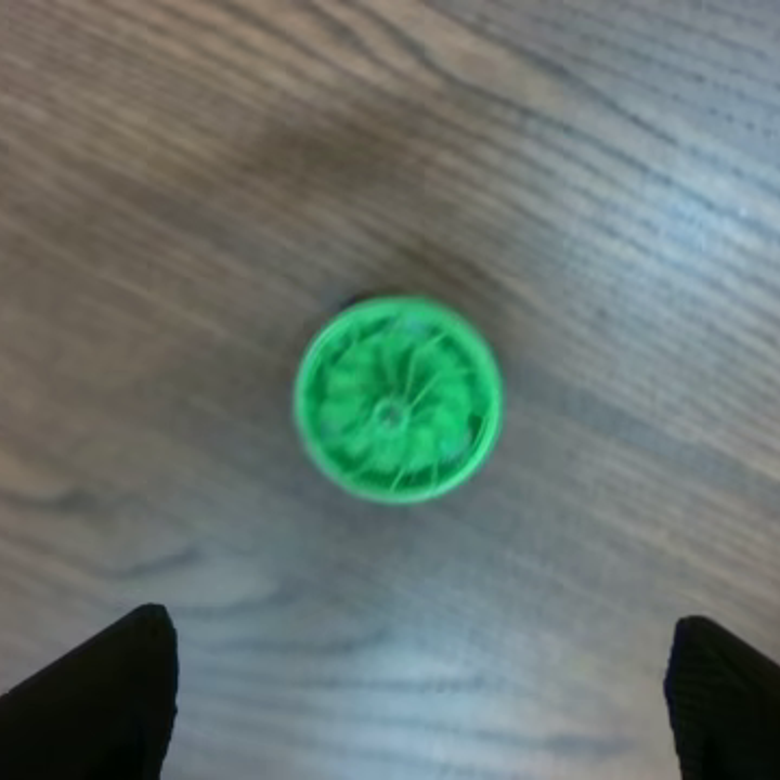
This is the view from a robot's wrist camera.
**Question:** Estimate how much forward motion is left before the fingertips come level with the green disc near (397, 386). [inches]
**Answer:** approx. 3.2 in

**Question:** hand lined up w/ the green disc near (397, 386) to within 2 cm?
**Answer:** yes

